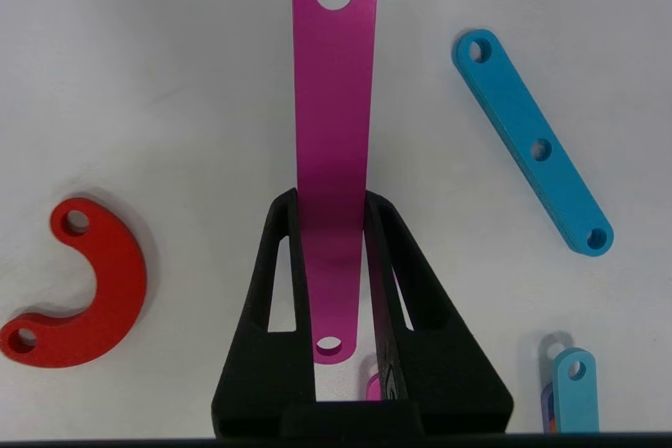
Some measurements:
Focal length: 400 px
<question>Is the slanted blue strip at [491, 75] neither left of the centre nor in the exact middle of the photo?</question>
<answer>Yes</answer>
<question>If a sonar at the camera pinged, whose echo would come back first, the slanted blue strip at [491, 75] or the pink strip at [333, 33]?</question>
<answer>The pink strip</answer>
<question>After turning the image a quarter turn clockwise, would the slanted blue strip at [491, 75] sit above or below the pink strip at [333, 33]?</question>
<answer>Below</answer>
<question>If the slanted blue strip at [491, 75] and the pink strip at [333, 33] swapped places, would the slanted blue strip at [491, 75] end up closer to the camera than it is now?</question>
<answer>Yes</answer>
